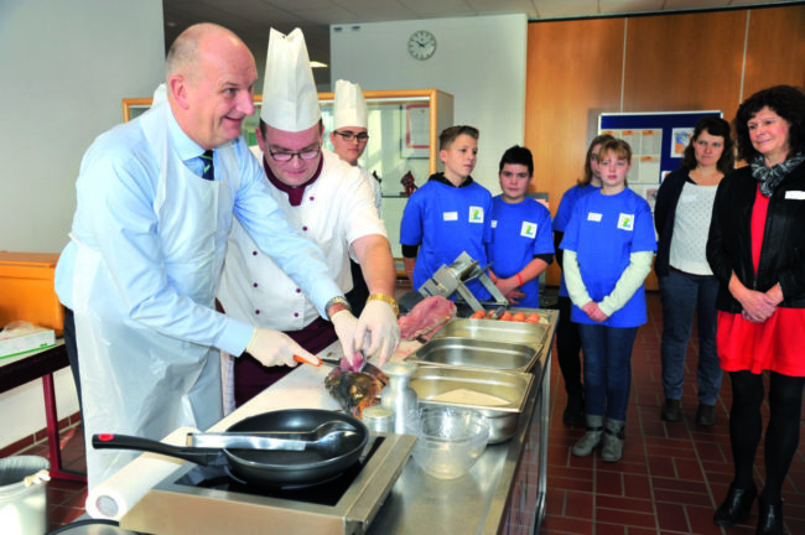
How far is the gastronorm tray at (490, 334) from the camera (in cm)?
194.1
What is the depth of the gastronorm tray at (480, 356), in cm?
174.2
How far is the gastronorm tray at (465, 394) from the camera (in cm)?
144.3
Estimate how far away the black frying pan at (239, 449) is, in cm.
82.6
